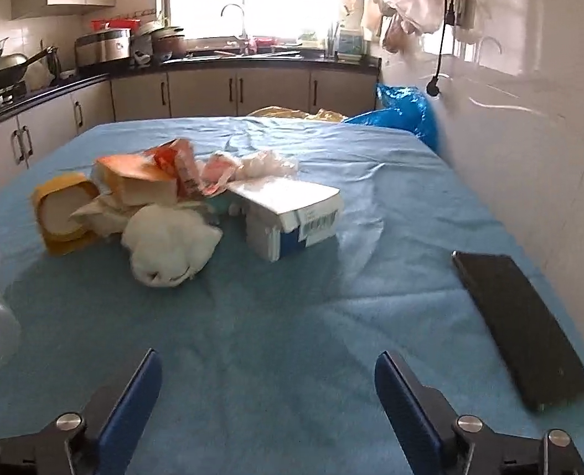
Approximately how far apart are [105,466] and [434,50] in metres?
1.082

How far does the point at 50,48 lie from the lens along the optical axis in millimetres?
974

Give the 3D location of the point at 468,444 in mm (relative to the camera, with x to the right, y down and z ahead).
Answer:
(42, 47, 60)

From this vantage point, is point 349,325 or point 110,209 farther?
point 110,209

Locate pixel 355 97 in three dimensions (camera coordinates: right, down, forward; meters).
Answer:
(0.330, -0.718, 1.614)

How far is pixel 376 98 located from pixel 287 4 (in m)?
0.969

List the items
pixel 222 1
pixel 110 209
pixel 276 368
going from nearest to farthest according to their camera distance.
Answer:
pixel 276 368 → pixel 110 209 → pixel 222 1

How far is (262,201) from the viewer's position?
24.2cm

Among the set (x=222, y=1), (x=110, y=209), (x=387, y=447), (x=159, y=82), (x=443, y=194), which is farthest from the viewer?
(x=222, y=1)

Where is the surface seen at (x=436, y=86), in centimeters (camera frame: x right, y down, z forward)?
(39.7, -41.4, 79.9)

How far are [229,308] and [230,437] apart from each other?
9.4cm

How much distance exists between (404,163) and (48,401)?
52.9 centimetres

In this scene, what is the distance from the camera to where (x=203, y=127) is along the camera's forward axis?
0.610 meters

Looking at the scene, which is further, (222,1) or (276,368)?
(222,1)

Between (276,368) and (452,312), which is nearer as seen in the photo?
(276,368)

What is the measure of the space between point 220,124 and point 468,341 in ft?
1.924

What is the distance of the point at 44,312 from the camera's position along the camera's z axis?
19.7cm

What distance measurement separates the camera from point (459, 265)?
0.271 metres

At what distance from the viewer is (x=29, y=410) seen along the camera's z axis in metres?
0.130

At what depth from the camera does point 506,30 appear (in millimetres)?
454

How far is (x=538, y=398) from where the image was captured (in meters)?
0.155

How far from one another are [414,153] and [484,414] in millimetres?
485

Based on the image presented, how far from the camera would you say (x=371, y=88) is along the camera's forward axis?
159.2 centimetres
